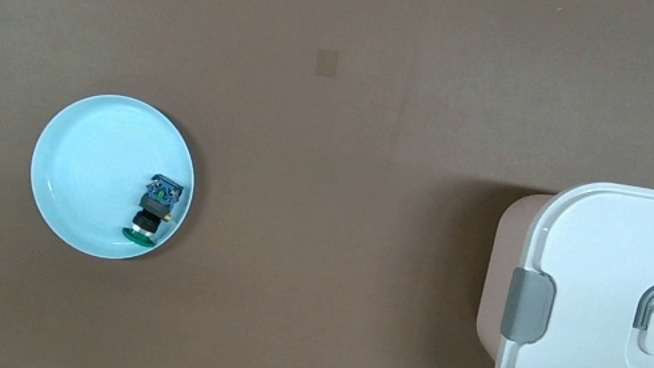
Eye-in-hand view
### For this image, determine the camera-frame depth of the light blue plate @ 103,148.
59.4cm

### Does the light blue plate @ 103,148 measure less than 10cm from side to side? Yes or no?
no

